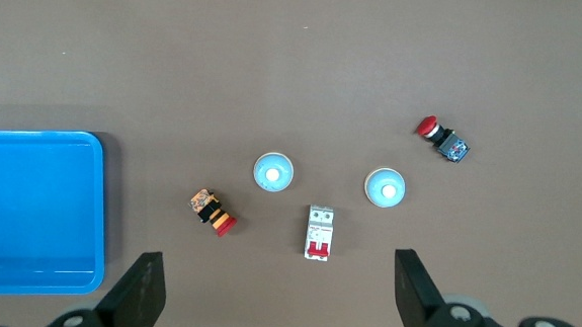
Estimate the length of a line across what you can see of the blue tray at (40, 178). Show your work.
Real size ≈ 26.1 cm
Edge pixels: (41, 132), (41, 294)
Size in pixels = 294 − 132 = 162 px
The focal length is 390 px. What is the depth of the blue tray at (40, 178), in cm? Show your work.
Depth = focal length × real size ÷ size in pixels = 390 × 26.1 ÷ 162 = 62.8 cm
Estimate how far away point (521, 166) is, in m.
0.64
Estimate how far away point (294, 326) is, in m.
0.65
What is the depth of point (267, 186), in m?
0.62
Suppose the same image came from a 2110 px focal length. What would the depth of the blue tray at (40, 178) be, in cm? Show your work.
Depth = focal length × real size ÷ size in pixels = 2110 × 26.1 ÷ 162 = 339.9 cm
